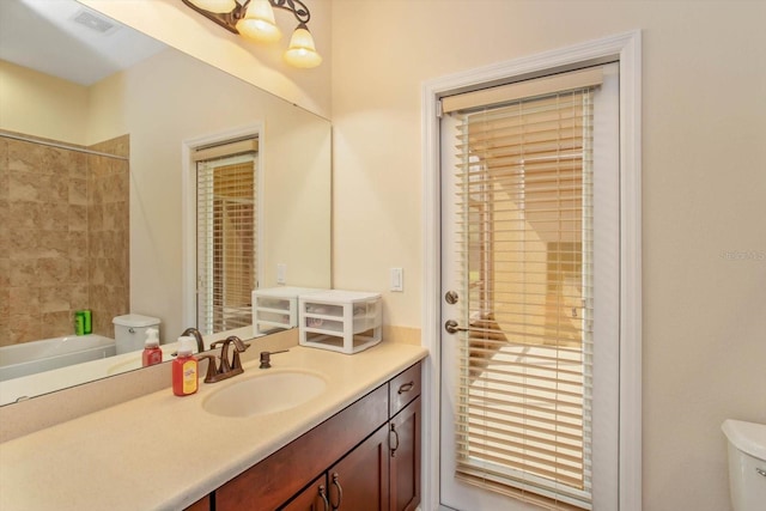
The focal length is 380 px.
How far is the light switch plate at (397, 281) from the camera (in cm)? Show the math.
Opposite edges: (397, 267), (397, 292)
True size ~ 12.2 cm
Size in pixels = 292 - 267 = 25 px
Distance from the camera = focal length * true size / size in pixels = 380 * 12.2 / 25 = 185.4 cm
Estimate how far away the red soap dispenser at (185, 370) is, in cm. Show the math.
Opposite edges: (183, 336), (185, 396)
True size ~ 19.1 cm
Size in pixels = sqrt((185 - 183)**2 + (396 - 336)**2) = 60 px
Distance from the camera = focal length * true size / size in pixels = 380 * 19.1 / 60 = 121.0 cm
